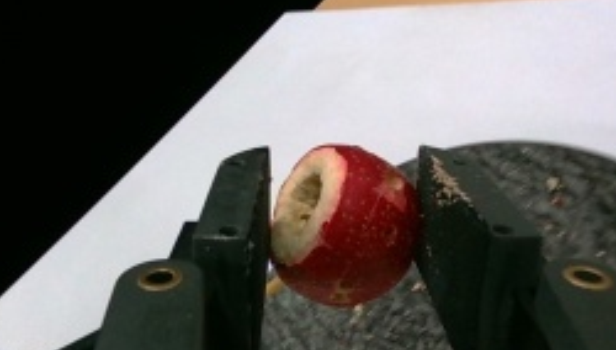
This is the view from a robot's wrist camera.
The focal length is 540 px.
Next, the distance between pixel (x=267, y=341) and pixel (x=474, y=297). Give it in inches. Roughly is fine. 8 inches
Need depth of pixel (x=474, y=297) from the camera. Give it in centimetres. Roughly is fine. 8 centimetres
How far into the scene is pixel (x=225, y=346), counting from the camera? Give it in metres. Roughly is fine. 0.08 metres
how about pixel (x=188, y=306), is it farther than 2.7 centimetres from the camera yes
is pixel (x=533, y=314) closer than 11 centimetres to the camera yes
